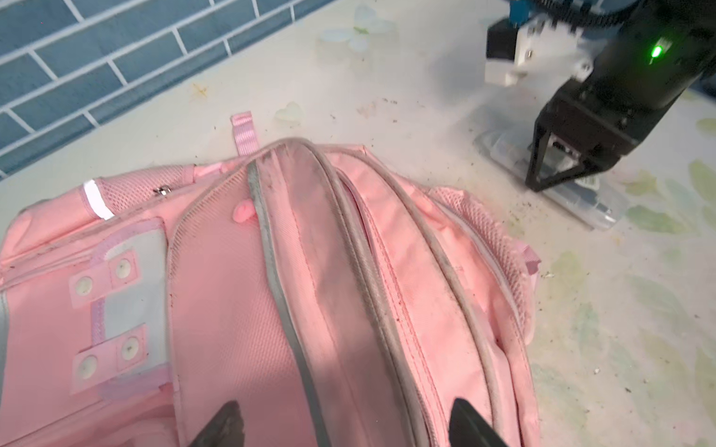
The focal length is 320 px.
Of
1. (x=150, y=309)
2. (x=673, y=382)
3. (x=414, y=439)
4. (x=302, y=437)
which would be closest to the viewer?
(x=414, y=439)

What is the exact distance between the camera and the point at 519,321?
0.221m

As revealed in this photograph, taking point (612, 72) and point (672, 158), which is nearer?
point (612, 72)

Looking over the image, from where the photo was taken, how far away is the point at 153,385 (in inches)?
8.15

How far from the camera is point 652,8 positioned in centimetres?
20.3

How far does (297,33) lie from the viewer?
493 mm

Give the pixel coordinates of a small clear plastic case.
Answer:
(588, 202)

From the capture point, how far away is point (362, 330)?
0.162m

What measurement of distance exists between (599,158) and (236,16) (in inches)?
19.32

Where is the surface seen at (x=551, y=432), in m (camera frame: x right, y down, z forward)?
(0.147, 0.149, 0.245)

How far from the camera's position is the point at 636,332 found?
0.920 ft

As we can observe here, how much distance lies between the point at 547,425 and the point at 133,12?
592mm

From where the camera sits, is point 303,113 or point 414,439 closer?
point 414,439

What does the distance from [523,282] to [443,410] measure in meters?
0.115

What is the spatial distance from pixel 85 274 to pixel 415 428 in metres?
0.274

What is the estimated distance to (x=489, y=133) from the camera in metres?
0.388

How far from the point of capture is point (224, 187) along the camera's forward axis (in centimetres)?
24.2

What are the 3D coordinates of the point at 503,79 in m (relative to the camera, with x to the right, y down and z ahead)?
(0.128, -0.119, 0.292)
